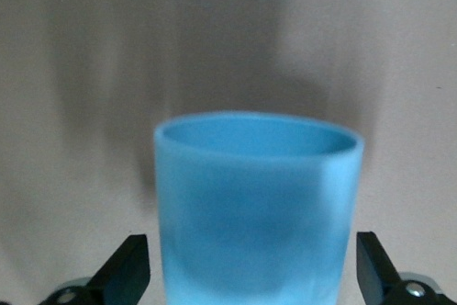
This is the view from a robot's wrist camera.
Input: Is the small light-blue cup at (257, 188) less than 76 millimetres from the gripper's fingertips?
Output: yes
